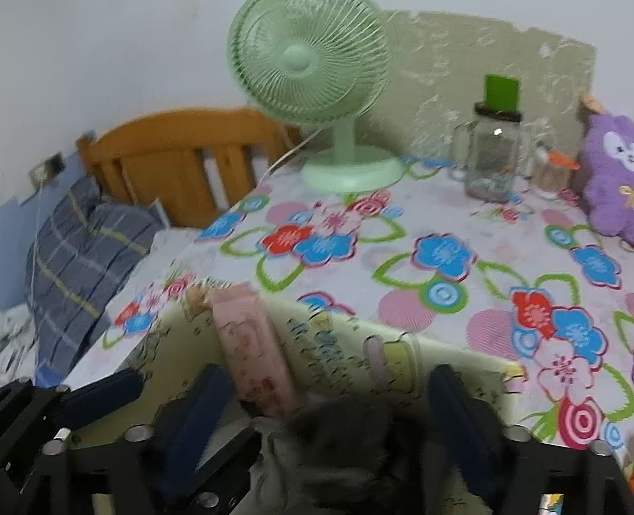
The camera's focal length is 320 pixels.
depth to the grey gloves at x=355, y=443 (mm):
141
range pixel x=422, y=20 to the grey gloves at x=355, y=443 (mm):
594
deeper object, pixel x=422, y=20 vs pixel x=165, y=379:
pixel x=422, y=20
straight-line distance pixel x=331, y=273 to pixel x=186, y=237 (mm):
382
